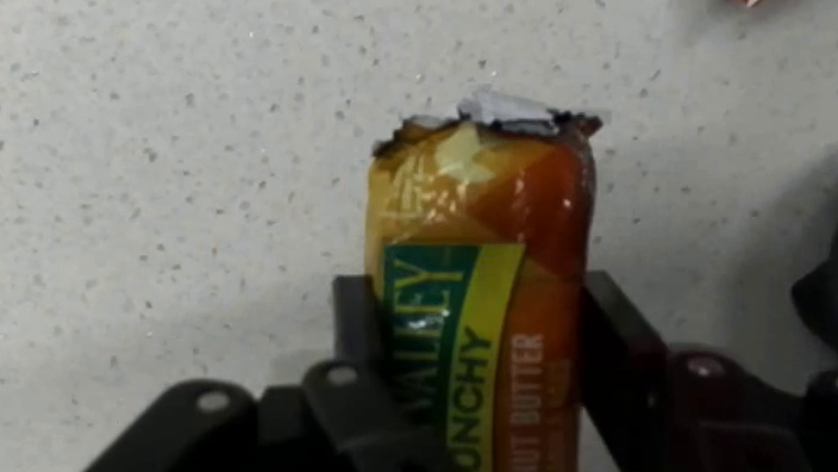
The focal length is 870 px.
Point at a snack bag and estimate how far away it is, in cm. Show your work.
Location: (479, 211)
Opposite edges: (378, 299), (577, 310)
Span in pixels = sqrt((577 - 378)**2 + (310 - 299)**2) = 199 px
Actual span ~ 3.5 cm
Distance from the camera = focal length * actual span / span in pixels = 870 * 3.5 / 199 = 15.3 cm
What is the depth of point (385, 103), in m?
0.266
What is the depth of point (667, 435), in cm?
12.2
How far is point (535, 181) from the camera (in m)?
0.153
